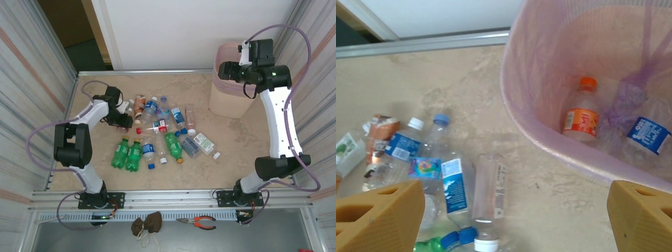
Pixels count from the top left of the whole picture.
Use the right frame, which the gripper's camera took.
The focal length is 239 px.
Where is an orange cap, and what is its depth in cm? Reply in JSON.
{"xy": [588, 83], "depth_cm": 45.3}
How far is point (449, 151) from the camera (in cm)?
49.5
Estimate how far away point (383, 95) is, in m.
0.625
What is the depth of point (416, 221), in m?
0.090
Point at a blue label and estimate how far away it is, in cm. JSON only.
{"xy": [648, 136], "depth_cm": 37.1}
